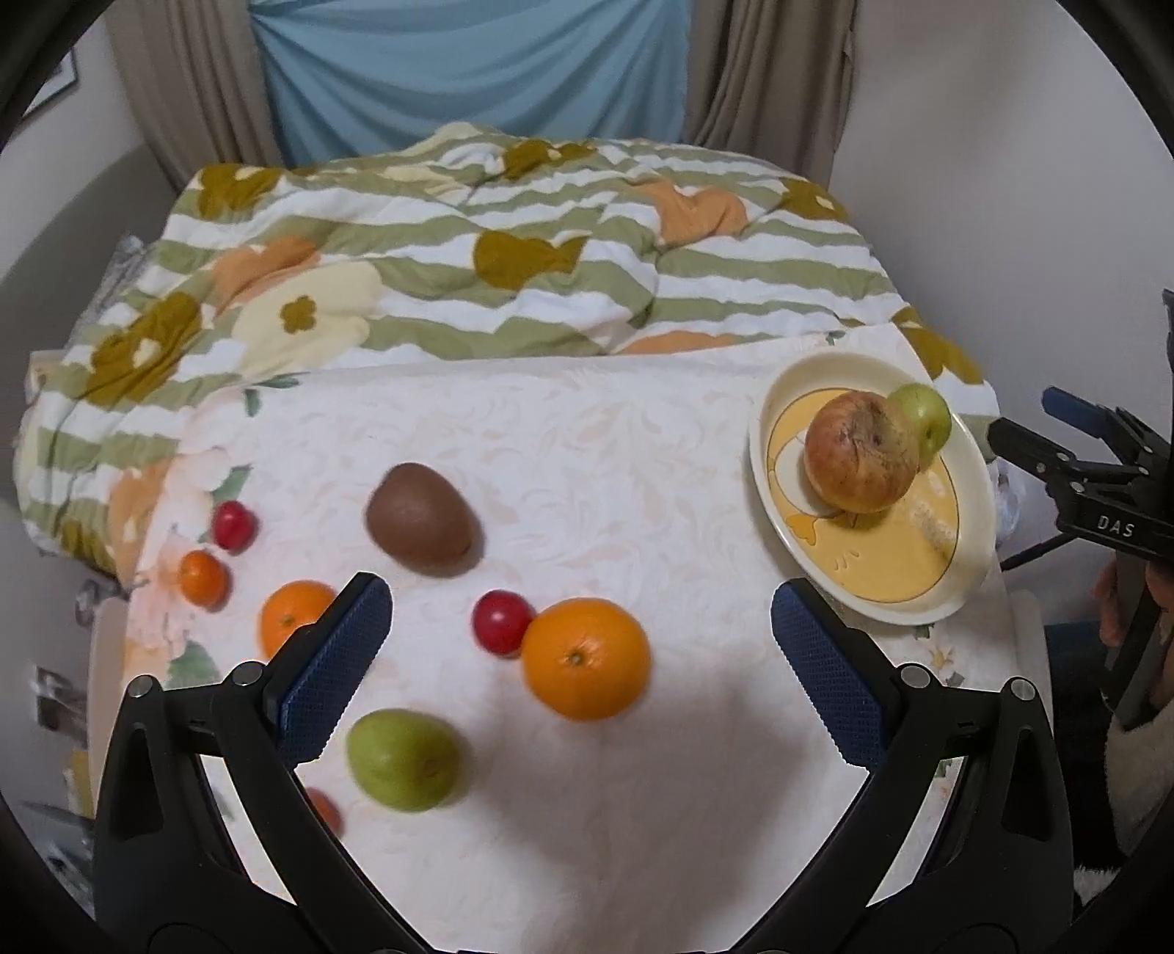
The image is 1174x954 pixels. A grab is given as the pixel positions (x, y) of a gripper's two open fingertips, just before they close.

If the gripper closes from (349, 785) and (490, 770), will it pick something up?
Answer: Yes

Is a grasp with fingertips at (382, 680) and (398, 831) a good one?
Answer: Yes

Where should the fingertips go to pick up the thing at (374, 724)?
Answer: [[384, 689], [439, 827]]

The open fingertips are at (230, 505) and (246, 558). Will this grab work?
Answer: Yes

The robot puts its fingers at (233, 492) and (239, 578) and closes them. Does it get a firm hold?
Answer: Yes

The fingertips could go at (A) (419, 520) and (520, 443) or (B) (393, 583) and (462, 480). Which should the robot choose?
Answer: B

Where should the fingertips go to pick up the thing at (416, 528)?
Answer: [[376, 573], [478, 492]]

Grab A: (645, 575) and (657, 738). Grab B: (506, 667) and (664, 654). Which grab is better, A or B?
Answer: B

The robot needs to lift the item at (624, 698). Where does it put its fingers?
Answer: [[503, 650], [668, 669]]

